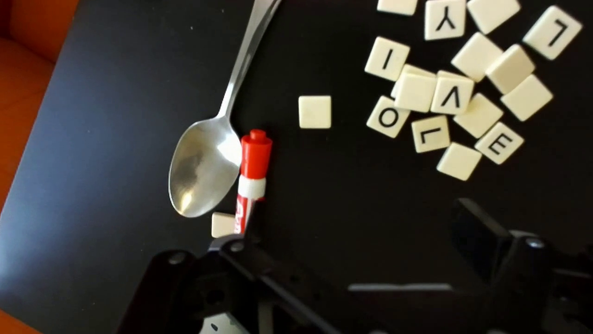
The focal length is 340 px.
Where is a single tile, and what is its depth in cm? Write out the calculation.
Position in the image: (315, 111)
Edge pixels: (299, 112), (331, 112)
Apparent span = 331 − 299 = 32 px
Physical span ≈ 1.9 cm
Distance from the camera = focal length × physical span ÷ apparent span = 340 × 1.9 ÷ 32 = 20.2 cm
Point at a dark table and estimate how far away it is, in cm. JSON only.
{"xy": [116, 163], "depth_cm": 23.1}
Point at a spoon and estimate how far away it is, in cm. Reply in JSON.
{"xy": [201, 167], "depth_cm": 21.3}
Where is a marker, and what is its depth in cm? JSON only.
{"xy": [253, 163], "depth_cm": 20.1}
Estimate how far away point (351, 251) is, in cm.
23.1
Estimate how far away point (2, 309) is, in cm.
29.8
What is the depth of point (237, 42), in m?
0.19
